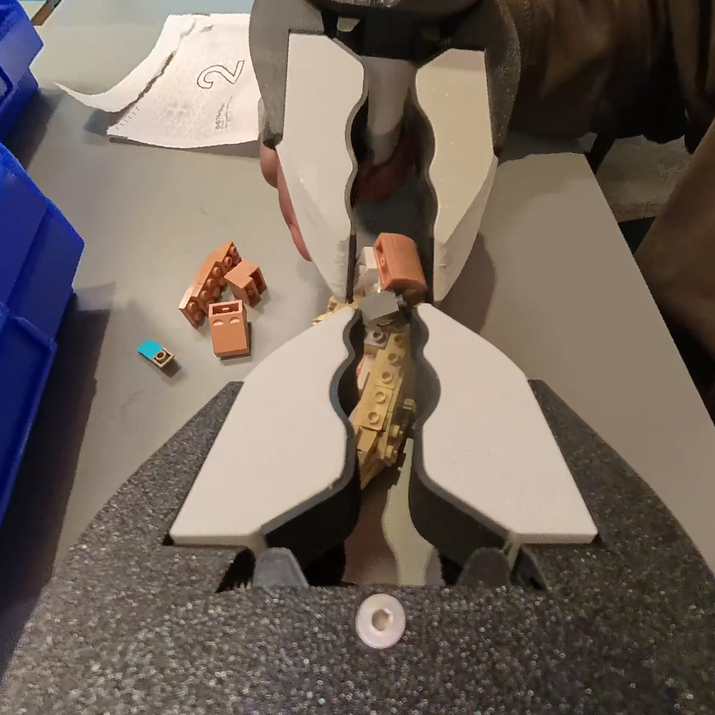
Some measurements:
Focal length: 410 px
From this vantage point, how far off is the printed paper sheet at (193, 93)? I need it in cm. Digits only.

32.3

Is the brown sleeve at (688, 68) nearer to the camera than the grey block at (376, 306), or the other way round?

grey block

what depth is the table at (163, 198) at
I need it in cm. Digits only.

27.2

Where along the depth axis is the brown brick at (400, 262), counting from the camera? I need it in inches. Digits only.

5.0

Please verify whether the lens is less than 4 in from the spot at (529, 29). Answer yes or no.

No

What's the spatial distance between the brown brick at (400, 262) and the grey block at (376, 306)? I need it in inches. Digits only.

0.6

